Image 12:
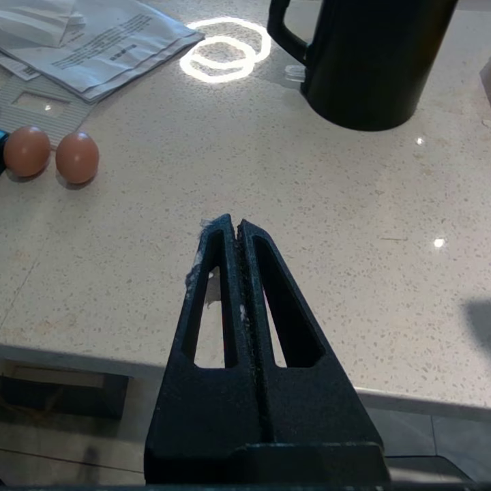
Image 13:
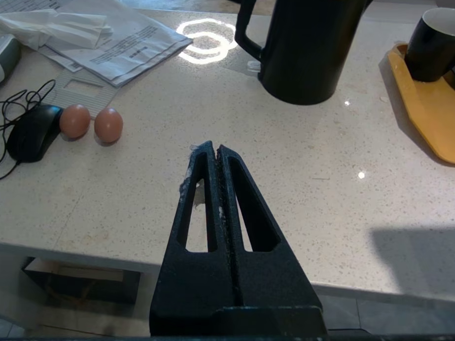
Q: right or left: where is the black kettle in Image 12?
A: right
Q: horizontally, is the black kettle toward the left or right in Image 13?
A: right
